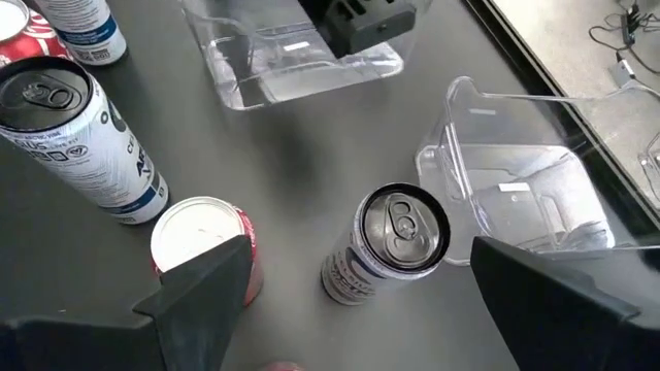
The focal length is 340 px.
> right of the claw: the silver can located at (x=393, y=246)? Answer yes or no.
yes
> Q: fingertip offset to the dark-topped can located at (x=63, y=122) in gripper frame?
Shift 15.9 cm to the left, 2.5 cm up and 8.8 cm forward.
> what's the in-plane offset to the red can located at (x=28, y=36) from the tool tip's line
I'd say 24.0 cm to the left and 7.4 cm up.
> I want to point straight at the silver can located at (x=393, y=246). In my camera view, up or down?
Head down to aim at the silver can located at (x=393, y=246).
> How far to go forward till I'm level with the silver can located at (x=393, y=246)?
6.6 cm or so.
